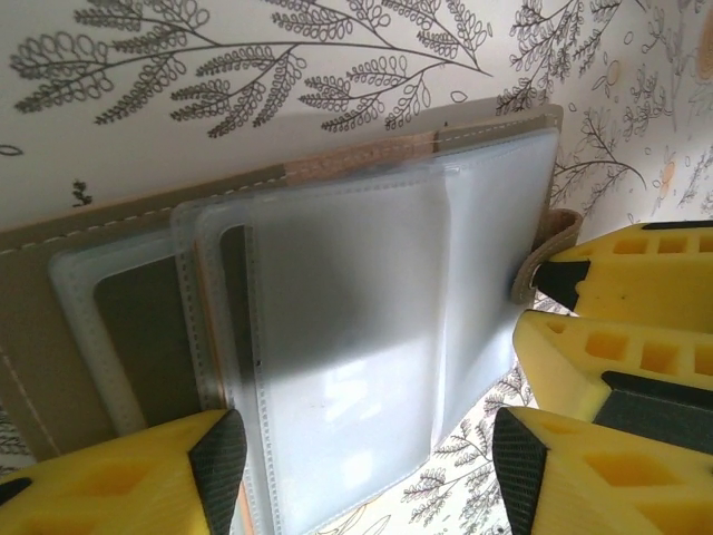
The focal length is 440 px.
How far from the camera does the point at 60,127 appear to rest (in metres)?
0.069

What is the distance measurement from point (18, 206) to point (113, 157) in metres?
0.016

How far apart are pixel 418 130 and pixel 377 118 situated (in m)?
0.015

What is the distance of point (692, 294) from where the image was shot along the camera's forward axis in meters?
0.138

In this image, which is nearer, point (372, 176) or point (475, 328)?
point (372, 176)

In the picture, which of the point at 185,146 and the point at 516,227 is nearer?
the point at 185,146

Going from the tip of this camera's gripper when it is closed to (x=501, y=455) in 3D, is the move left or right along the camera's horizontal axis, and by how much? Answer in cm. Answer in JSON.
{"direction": "right", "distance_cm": 2.7}

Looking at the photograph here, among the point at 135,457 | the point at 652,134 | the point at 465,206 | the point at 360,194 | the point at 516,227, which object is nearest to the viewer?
the point at 135,457

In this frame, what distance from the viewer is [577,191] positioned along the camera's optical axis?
17.5 cm

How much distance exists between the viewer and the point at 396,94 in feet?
0.350

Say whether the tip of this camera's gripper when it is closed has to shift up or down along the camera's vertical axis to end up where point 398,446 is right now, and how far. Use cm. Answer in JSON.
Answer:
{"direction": "down", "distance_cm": 2.1}

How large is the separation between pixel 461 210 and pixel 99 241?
0.084m

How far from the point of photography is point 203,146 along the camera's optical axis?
0.274 ft

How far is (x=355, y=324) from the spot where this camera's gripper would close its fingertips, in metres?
0.024

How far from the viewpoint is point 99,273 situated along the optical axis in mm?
76

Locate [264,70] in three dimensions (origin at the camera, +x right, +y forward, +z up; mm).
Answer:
(-19, 86, 39)

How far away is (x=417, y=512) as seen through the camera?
0.177 metres

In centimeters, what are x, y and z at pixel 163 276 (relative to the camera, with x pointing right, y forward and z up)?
(-3.6, 8.0, -0.2)

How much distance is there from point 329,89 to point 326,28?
0.040ft

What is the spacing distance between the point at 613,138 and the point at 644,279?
0.069 m

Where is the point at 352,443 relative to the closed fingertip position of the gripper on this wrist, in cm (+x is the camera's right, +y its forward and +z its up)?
(-0.4, 2.5, -1.4)

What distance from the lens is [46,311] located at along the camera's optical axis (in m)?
0.074

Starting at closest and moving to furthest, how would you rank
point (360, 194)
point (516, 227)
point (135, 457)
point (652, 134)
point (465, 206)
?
point (135, 457)
point (360, 194)
point (465, 206)
point (516, 227)
point (652, 134)

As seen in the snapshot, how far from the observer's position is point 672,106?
0.205m

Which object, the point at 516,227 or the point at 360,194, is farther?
the point at 516,227

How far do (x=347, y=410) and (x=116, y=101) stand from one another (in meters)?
0.085

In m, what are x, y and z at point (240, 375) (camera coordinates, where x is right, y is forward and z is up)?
(-0.025, 0.091, -0.023)
